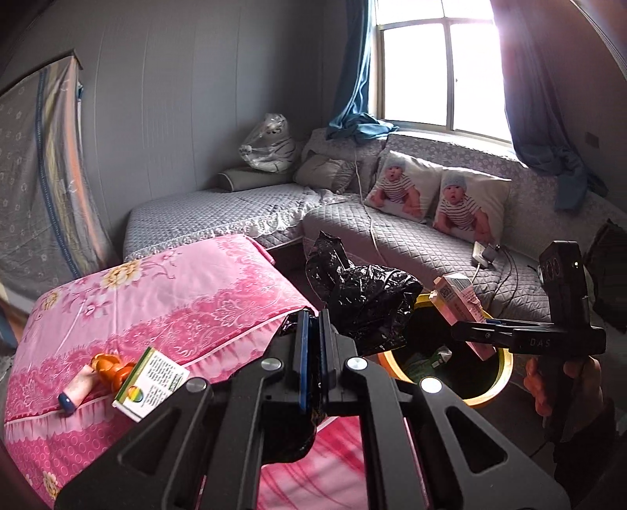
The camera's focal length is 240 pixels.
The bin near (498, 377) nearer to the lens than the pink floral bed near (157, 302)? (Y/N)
Y

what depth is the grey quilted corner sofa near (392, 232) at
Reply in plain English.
Estimated at 40.5 inches.

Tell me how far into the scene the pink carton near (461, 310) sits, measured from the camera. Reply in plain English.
Somewhere near 7.8 inches.

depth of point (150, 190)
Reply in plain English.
Maybe 59.7 inches.

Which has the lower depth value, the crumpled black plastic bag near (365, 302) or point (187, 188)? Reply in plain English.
The crumpled black plastic bag near (365, 302) is nearer the lens.

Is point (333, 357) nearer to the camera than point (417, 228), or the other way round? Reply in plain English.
Point (333, 357) is in front.

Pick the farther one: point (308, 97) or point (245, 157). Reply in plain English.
It's point (308, 97).

